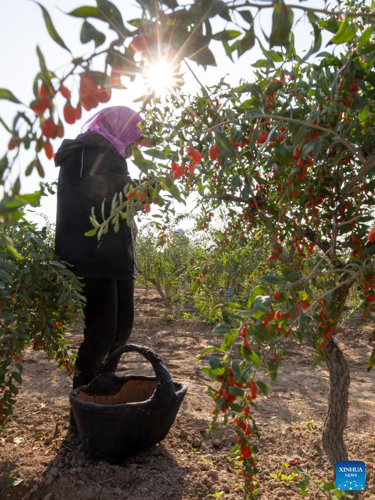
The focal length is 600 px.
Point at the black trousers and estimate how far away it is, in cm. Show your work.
Pixel: (104, 325)
Opposite edges: (88, 383), (117, 280)
Apparent size = sqrt((117 - 88)^2 + (383 - 280)^2) = 107 px
True size ≈ 53.8 cm
Distance = focal length * true size / apparent size = 600 * 53.8 / 107 = 301.7 cm
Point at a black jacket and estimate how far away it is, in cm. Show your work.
Pixel: (77, 202)
Opposite edges: (83, 134), (99, 278)
Apparent size = sqrt((99 - 83)^2 + (278 - 134)^2) = 145 px
True size ≈ 71.3 cm
Distance = focal length * true size / apparent size = 600 * 71.3 / 145 = 295.0 cm
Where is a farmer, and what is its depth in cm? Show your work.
Pixel: (90, 253)
Opposite edges: (75, 428), (100, 111)
Apparent size = sqrt((100 - 75)^2 + (428 - 111)^2) = 318 px
True size ≈ 158.5 cm
Distance = focal length * true size / apparent size = 600 * 158.5 / 318 = 299.1 cm
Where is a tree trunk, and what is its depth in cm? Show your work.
Pixel: (338, 392)
Opposite edges: (334, 476), (342, 276)
Apparent size = sqrt((342 - 334)^2 + (476 - 276)^2) = 200 px
True size ≈ 83.9 cm
Distance = focal length * true size / apparent size = 600 * 83.9 / 200 = 251.7 cm
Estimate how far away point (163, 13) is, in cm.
157.0
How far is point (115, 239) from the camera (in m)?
3.017
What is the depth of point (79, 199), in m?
2.960
